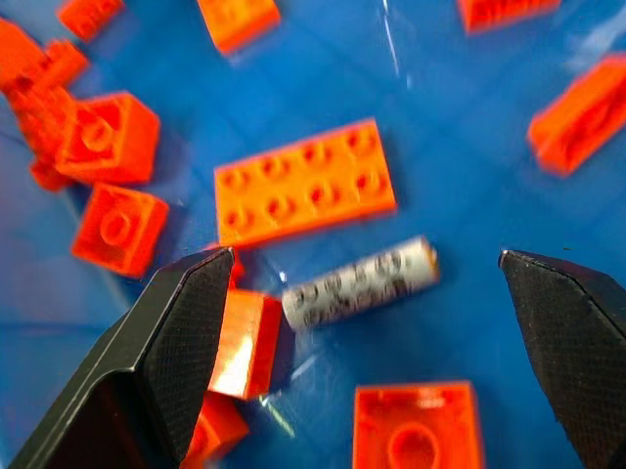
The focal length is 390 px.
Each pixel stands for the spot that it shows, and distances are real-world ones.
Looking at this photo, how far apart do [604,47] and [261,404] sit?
172 mm

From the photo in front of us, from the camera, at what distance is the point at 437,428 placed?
0.104m

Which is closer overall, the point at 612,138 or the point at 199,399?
the point at 199,399

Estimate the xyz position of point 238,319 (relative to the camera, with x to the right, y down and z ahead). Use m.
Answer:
(-0.022, 0.027, 0.125)

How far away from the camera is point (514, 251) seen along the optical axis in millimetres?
99

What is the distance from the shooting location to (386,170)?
0.442 feet

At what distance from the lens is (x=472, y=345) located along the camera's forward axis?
0.118 meters

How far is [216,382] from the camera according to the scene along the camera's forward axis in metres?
0.121

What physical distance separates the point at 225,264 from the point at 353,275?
0.043m

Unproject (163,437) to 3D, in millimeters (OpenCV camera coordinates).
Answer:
(-25, 35, 65)

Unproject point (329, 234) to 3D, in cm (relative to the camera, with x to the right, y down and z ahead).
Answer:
(0.8, 0.0, 14.2)

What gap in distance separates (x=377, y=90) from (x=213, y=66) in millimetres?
83

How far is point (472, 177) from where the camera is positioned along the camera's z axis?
134 millimetres

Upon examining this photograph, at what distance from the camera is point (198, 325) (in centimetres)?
7.9

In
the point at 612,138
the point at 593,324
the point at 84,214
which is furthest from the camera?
the point at 84,214

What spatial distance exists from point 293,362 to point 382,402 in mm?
34

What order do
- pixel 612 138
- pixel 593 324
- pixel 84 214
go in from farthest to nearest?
pixel 84 214, pixel 612 138, pixel 593 324

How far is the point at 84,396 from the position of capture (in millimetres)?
54

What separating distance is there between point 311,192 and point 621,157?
0.101 metres

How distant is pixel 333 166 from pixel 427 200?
0.036 m

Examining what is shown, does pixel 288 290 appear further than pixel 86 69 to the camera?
No

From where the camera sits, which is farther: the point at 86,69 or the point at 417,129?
the point at 86,69

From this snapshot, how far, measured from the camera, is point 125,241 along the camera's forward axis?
0.156 meters
